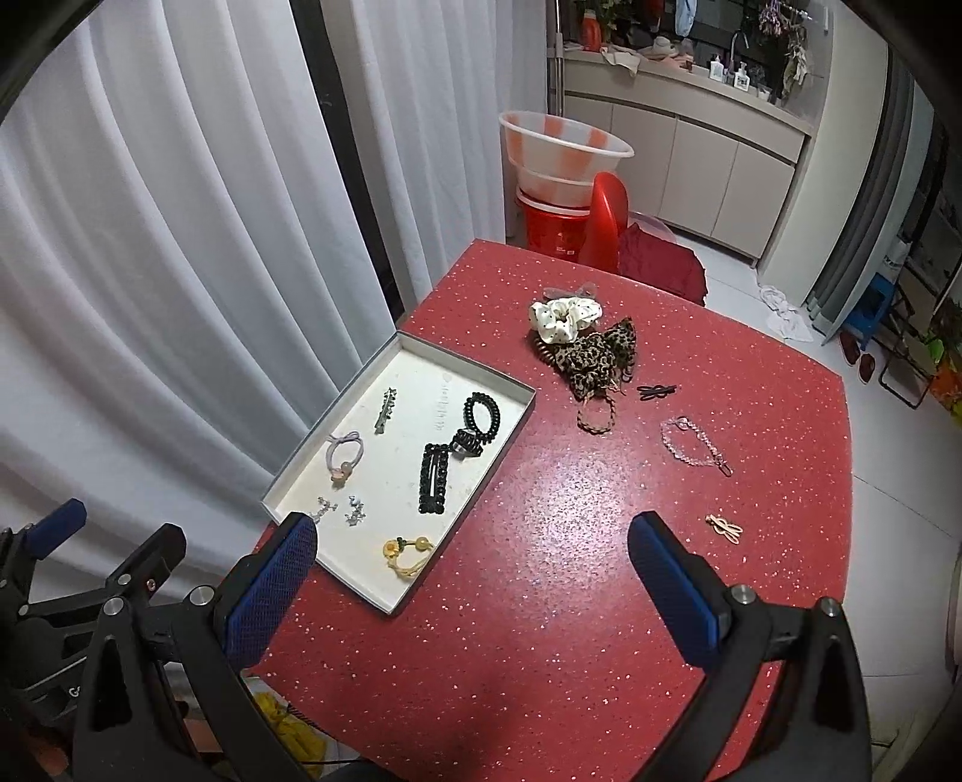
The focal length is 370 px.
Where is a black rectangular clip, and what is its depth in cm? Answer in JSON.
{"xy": [435, 479], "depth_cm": 39.9}
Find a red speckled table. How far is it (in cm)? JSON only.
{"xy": [572, 572], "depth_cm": 34.1}
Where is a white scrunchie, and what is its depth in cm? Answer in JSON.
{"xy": [564, 316], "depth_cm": 47.8}
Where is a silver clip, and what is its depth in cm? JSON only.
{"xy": [385, 411], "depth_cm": 45.3}
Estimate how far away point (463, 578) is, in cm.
34.9
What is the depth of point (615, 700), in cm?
26.3
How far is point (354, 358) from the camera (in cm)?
68.7
